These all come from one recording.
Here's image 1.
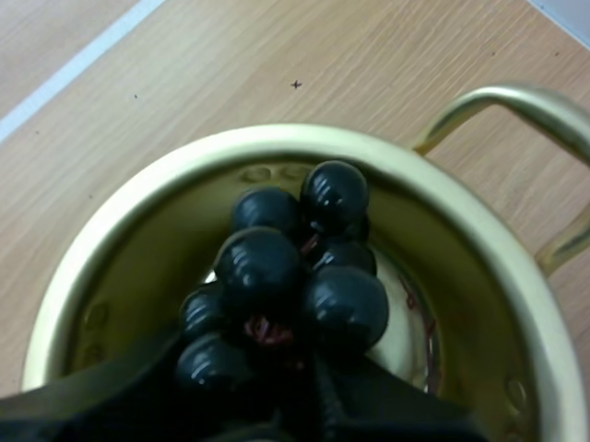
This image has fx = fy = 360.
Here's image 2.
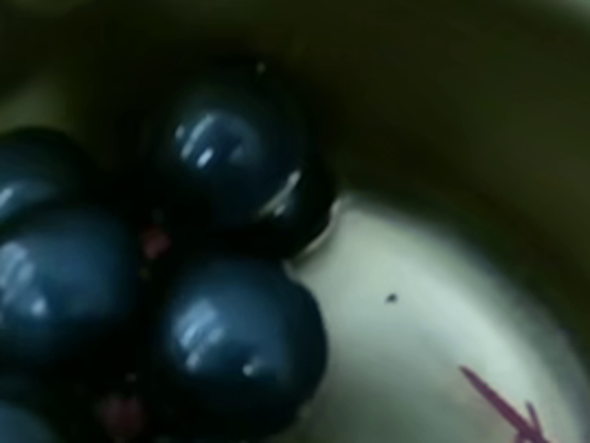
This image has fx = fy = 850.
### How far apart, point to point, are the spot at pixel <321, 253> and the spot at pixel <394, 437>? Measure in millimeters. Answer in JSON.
{"answer_mm": 32}

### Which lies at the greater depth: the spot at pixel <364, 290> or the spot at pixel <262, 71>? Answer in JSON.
{"answer": "spot at pixel <364, 290>"}

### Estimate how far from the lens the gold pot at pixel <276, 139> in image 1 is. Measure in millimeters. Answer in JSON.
{"answer_mm": 113}

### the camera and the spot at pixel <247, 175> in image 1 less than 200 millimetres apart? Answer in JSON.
{"answer": true}

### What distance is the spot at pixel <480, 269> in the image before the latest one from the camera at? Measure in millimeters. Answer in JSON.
{"answer_mm": 102}

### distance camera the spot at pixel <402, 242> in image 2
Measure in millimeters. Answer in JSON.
{"answer_mm": 139}

